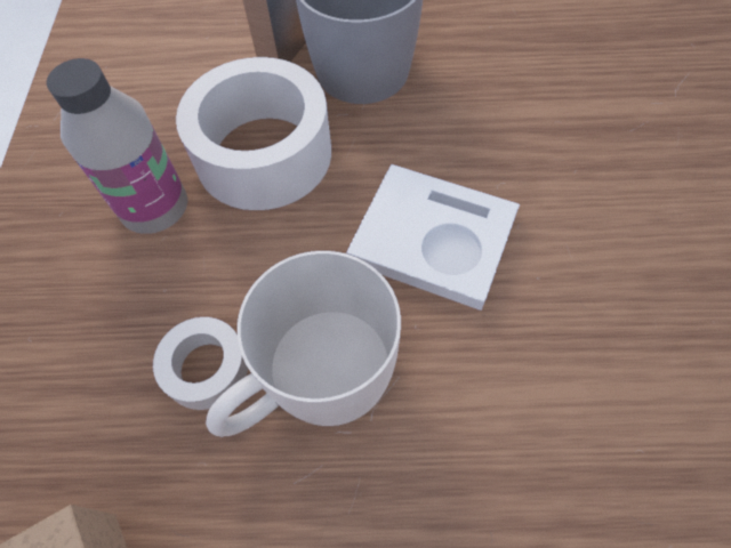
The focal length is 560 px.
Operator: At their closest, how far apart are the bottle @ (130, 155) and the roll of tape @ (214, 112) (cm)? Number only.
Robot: 1.3
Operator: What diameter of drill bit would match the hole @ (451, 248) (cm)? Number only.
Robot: 4.1
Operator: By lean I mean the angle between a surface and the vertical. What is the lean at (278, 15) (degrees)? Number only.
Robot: 0
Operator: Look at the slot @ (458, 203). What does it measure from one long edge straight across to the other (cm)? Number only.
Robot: 0.9
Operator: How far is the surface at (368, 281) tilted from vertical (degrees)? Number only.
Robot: 1
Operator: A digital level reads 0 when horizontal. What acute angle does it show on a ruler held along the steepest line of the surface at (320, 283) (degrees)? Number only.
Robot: 87
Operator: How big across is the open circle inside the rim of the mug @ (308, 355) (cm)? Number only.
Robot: 8.2
